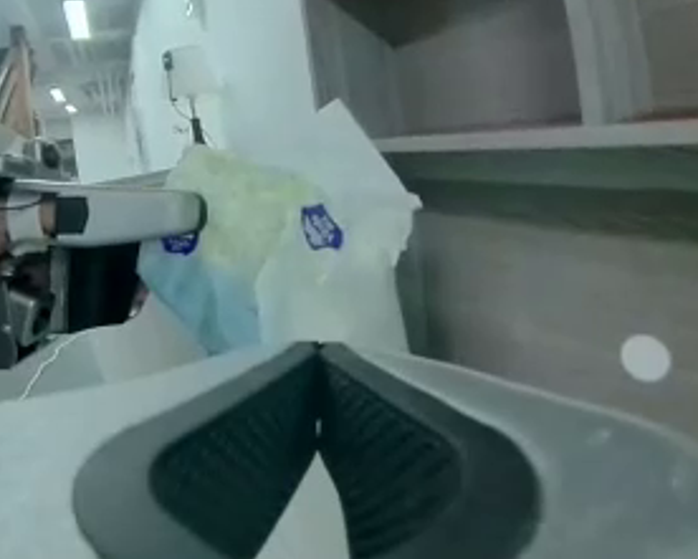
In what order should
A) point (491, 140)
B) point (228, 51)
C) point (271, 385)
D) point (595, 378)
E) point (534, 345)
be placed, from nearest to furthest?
point (271, 385) < point (491, 140) < point (595, 378) < point (534, 345) < point (228, 51)

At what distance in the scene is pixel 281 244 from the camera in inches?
7.57

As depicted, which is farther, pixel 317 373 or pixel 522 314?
pixel 522 314

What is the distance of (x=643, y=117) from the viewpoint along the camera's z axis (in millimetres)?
204

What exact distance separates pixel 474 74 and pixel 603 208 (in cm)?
19.4

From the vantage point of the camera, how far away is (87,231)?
0.565 feet

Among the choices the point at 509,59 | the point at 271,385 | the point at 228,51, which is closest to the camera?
the point at 271,385

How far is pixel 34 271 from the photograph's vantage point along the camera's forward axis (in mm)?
191

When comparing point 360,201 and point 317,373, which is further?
point 360,201

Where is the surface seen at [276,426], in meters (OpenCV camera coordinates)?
(-0.018, 0.038, 0.100)

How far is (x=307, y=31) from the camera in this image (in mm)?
376

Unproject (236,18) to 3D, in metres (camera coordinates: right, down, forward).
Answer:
(-0.314, -0.704, 0.851)

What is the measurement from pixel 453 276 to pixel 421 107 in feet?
0.739

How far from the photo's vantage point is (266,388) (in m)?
0.095

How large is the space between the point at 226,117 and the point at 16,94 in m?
3.445

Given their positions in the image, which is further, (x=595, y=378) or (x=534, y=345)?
(x=534, y=345)

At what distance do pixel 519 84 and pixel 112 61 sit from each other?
199.84 inches

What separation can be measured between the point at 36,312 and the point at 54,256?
0.115 ft

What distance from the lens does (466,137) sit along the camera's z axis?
0.872 ft

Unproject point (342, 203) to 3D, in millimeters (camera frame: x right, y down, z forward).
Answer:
(-3, -39, 198)

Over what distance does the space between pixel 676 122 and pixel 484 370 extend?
0.413 metres

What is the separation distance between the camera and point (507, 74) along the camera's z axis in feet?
1.099

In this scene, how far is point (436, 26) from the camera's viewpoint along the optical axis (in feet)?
1.238
